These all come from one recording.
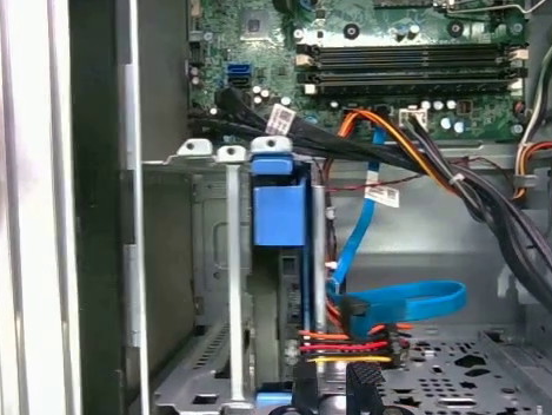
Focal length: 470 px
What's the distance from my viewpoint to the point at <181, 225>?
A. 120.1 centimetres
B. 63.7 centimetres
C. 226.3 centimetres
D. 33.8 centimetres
D
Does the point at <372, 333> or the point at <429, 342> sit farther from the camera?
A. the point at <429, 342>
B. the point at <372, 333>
A
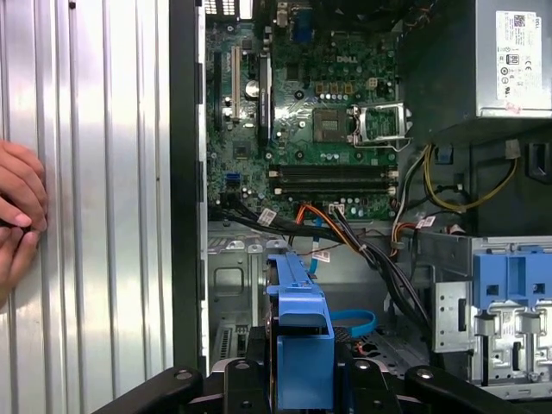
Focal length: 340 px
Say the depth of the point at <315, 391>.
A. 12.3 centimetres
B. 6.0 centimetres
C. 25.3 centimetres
A
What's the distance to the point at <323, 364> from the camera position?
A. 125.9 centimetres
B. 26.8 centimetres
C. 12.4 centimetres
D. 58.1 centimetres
C
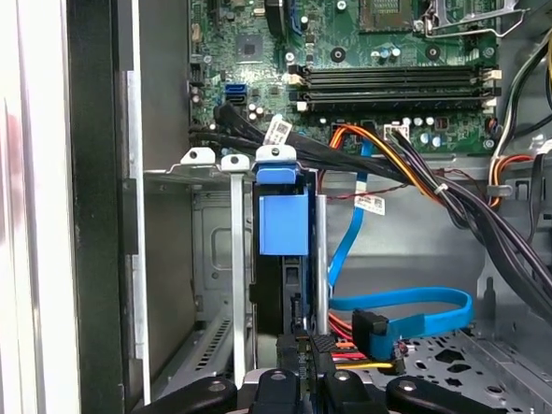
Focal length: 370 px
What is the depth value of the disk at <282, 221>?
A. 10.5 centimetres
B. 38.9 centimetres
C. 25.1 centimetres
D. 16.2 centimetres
D
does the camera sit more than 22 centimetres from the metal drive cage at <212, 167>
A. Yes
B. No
B
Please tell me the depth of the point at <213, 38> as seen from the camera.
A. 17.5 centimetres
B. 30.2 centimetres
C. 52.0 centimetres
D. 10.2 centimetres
B
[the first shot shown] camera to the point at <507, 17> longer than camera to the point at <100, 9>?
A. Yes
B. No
A
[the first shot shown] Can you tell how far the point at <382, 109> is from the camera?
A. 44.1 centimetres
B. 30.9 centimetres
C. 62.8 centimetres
B
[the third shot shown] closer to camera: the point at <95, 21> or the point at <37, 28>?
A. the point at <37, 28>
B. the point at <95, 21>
B
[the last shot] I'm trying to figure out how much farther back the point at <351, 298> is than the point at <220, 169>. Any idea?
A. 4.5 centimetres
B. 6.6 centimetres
A
